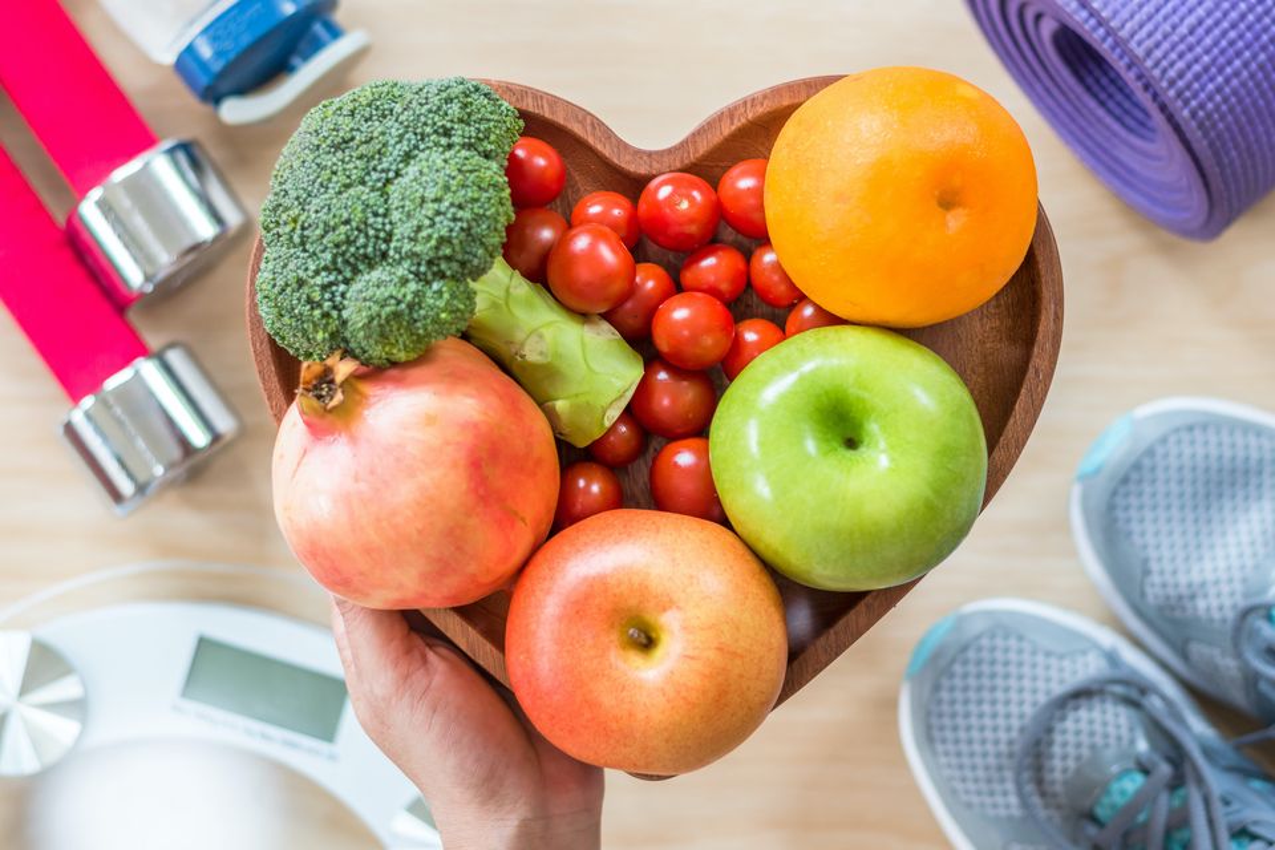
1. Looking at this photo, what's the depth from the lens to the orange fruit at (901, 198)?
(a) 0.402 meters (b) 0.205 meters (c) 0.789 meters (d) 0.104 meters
a
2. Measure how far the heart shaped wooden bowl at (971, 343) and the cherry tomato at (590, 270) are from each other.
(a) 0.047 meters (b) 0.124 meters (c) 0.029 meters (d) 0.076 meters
b
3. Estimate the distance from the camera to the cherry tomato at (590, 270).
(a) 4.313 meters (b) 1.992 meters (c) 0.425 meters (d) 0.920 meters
c
